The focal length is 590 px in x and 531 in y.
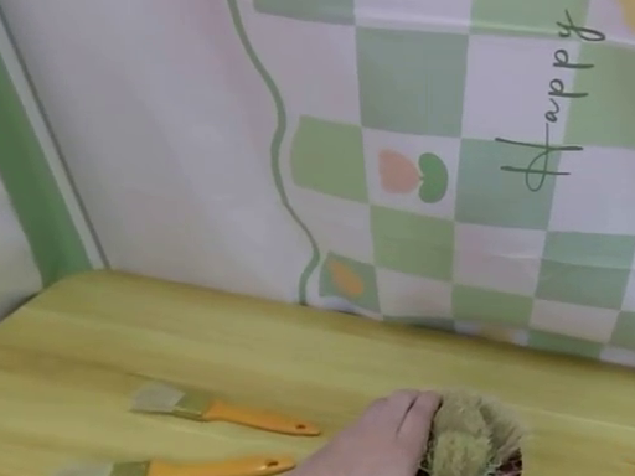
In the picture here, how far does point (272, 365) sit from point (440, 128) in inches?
12.82

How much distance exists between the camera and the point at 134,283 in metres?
0.782

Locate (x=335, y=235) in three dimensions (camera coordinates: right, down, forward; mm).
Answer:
(19, -2, 631)

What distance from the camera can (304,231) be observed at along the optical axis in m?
0.658

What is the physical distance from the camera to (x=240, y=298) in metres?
0.752

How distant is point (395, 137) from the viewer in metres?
0.504

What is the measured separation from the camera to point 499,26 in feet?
1.433

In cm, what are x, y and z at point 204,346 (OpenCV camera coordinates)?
(-11.6, 13.0, 67.2)

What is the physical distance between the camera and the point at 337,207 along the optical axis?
0.598 m

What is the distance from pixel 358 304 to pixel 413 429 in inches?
13.03

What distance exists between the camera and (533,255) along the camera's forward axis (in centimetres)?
52.3

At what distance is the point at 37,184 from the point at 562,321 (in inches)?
22.42

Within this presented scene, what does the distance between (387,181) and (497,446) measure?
0.928 feet

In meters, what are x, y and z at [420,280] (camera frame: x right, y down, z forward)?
(0.105, 0.048, 0.612)

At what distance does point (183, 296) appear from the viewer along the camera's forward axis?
29.94 inches

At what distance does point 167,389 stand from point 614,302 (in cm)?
44.2

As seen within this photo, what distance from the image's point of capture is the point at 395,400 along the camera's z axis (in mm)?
390
